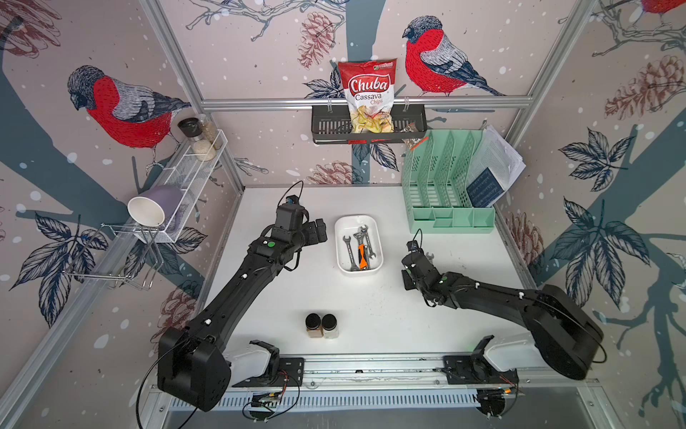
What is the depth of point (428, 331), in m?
0.829
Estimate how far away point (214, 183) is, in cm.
108.3
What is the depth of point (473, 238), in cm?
104.8
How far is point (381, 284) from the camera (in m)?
0.925
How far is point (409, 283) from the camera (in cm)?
81.1
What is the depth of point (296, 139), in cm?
111.3
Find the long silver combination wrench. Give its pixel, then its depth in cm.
(354, 267), 96.0 cm
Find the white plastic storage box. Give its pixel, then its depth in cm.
(346, 225), 106.2 cm
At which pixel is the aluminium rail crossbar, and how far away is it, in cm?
(483, 103), 95.4 cm
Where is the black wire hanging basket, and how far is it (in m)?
(331, 124), 0.964 m
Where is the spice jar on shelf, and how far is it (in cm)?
(204, 150), 84.5 cm
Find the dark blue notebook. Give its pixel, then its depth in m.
(485, 187), 1.041 m
